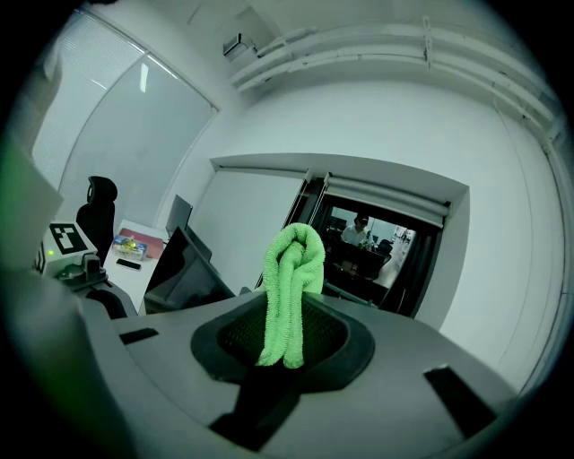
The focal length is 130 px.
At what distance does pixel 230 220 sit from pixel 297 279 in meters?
1.120

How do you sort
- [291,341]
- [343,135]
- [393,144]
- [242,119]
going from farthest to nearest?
[242,119] > [343,135] > [393,144] > [291,341]

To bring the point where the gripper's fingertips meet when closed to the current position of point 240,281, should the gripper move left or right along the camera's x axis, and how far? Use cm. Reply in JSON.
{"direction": "left", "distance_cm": 31.5}

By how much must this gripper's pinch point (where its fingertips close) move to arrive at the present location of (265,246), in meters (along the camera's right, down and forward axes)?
(-0.132, 0.070, 0.755)

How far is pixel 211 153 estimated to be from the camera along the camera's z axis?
1.421 meters

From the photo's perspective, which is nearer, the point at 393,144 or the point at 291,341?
the point at 291,341

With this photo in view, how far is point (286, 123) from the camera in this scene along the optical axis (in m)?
0.932

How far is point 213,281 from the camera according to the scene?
139 millimetres

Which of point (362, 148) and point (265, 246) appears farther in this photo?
point (265, 246)

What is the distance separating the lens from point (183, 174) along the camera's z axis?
126.4 centimetres

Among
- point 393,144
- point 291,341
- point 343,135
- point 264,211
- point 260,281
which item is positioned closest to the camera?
point 291,341

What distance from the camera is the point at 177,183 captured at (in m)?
1.241

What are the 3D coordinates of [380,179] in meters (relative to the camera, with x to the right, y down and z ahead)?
(0.493, -0.250, 0.616)

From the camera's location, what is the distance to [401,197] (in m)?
0.584

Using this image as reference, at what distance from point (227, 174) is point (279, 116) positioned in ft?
2.625

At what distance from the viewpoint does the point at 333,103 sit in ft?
2.558

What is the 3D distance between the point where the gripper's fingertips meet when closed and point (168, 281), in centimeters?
22.2

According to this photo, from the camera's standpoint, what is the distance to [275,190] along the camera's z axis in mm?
959

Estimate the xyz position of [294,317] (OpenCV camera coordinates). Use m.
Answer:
(0.005, 0.068, 0.090)

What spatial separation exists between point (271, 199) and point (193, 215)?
3.795ft

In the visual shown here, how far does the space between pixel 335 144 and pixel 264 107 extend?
1.287 m

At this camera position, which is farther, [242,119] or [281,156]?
[242,119]

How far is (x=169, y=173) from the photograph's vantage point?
1152mm

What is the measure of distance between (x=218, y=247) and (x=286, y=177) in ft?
2.637

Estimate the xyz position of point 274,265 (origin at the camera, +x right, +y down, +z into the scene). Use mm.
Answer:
(-9, 28, 95)

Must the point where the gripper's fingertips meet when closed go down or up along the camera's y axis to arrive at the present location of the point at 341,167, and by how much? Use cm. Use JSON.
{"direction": "up", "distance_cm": 38.6}

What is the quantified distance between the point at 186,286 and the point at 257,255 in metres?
0.723
